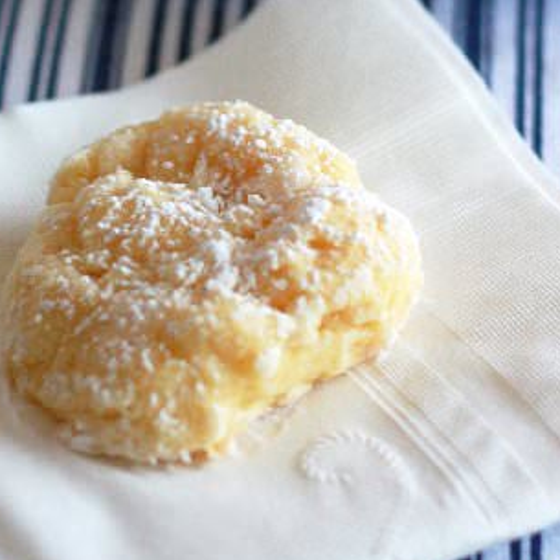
the cookie seen at [201, 283] camera depth (centimeters):
31
sensor-to-point [478, 349] distance (centimeters):
32
point [287, 166] depth estimate (centimeters):
33
camera range to point [246, 320] (centimeters):
31
viewer distance to point [56, 373] (centimeters):
31
